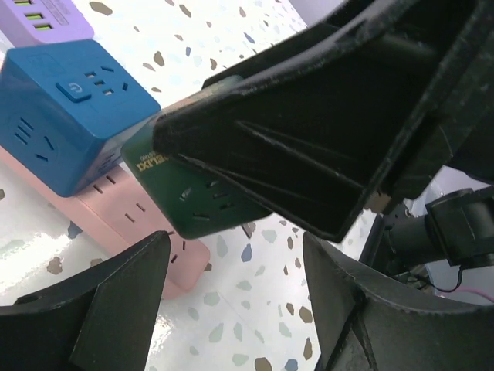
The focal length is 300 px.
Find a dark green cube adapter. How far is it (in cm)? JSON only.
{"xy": [201, 205], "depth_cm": 13.3}
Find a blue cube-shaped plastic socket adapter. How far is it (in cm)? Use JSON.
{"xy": [72, 104], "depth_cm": 15.2}
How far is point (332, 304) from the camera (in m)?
0.099
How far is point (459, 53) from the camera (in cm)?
6.6
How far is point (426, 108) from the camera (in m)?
0.074
